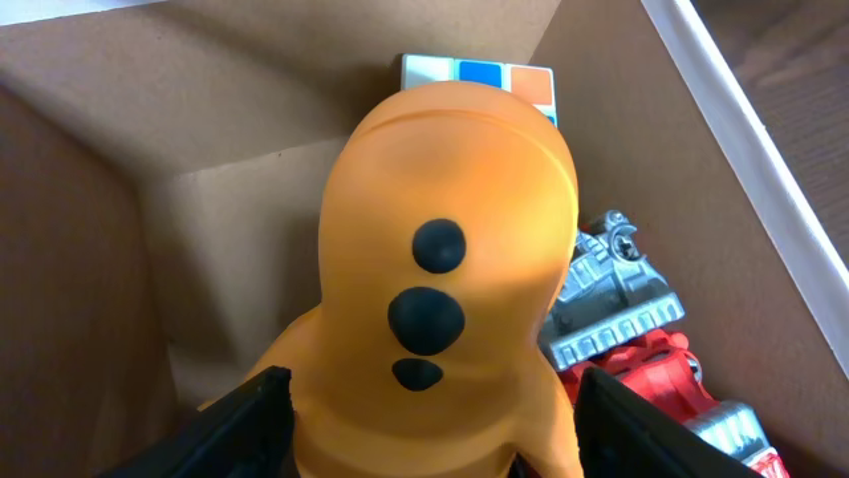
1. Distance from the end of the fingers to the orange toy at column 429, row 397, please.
0.004 m
